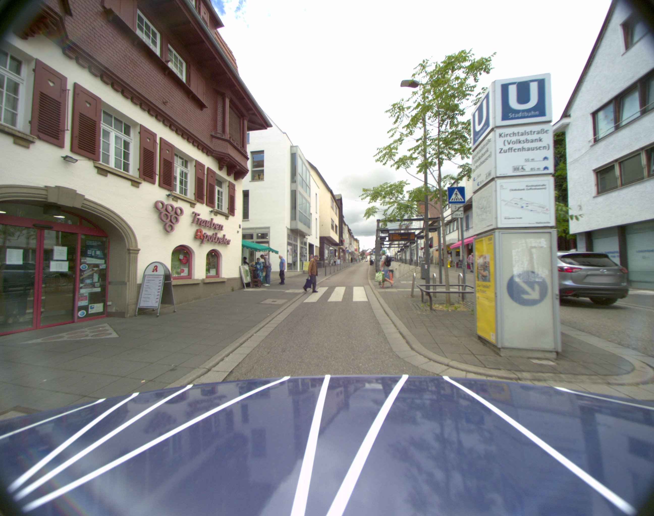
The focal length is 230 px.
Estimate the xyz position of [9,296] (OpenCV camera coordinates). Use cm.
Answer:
(-734, 82, 529)

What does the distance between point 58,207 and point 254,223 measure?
13.1 meters

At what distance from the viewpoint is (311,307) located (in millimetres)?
7914

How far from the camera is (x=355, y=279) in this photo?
50.0 feet

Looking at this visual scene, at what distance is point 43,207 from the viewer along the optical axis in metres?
4.46

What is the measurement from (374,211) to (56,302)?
10322mm

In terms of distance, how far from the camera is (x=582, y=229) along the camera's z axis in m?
11.0

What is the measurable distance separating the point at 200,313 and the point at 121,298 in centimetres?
192

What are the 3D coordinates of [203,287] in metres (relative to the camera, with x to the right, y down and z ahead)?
(-4.74, 1.01, 8.70)

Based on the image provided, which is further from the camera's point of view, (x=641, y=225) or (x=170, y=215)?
(x=641, y=225)

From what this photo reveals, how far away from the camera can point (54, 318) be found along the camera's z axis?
20.8 ft

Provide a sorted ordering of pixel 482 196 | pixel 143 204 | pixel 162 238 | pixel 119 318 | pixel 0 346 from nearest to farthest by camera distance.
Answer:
pixel 482 196 → pixel 0 346 → pixel 119 318 → pixel 143 204 → pixel 162 238

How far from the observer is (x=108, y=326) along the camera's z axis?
561cm

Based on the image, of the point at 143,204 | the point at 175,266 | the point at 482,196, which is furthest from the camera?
the point at 175,266

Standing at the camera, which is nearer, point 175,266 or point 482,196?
point 482,196

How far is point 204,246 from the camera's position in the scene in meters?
8.87

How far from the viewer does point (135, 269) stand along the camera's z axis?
6.24m

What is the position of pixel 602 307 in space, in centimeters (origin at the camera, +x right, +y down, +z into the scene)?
(789, 134, 661)

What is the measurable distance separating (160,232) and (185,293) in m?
2.18

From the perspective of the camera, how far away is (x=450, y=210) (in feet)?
24.9

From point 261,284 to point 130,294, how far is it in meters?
6.21

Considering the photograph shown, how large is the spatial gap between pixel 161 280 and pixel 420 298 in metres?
7.85

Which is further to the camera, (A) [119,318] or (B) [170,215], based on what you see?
(B) [170,215]
